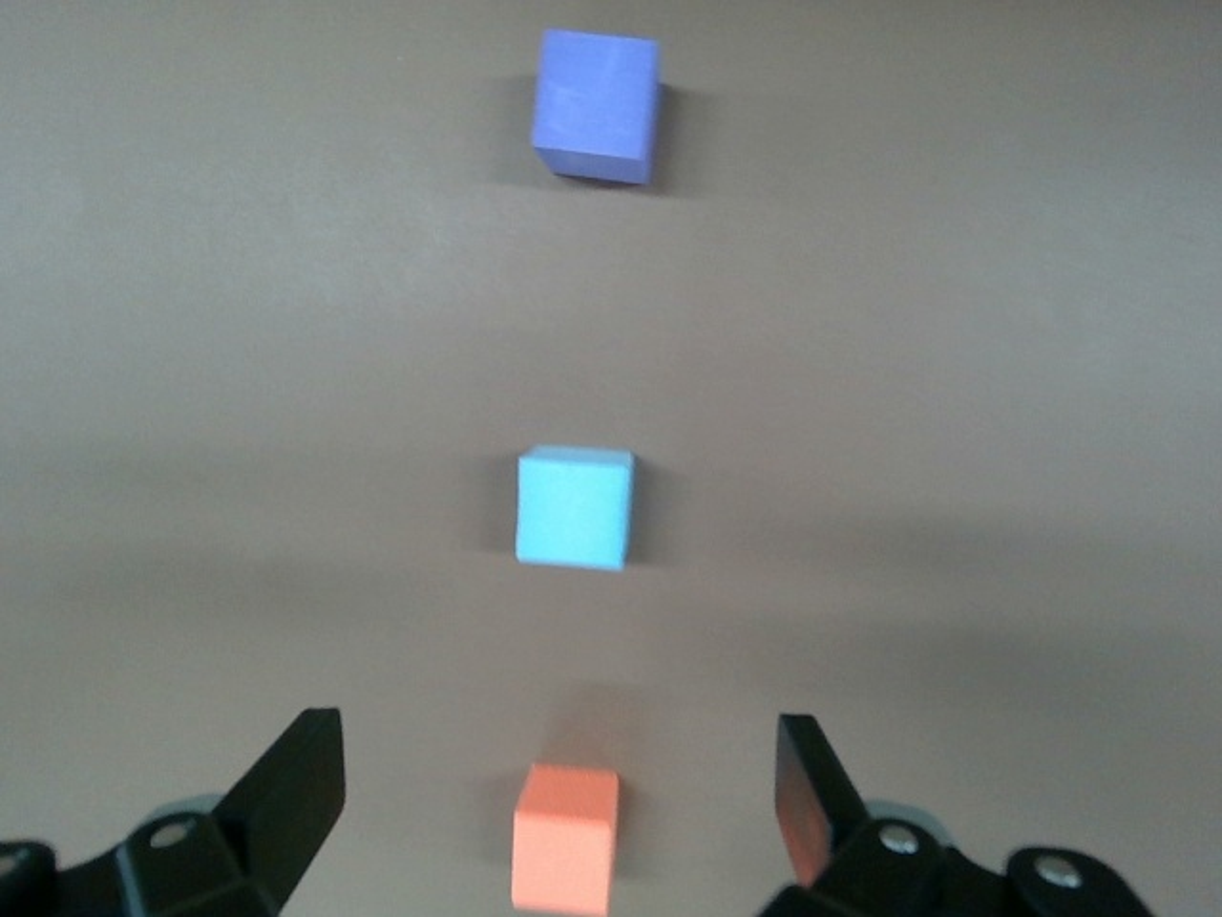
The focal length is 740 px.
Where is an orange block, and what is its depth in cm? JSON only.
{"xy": [566, 839], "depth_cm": 45.6}
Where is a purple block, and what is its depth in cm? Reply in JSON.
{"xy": [598, 106], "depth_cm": 38.5}
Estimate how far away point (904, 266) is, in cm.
44.3
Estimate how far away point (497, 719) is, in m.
0.509
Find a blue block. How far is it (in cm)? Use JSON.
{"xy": [573, 507], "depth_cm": 42.1}
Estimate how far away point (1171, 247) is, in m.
0.429
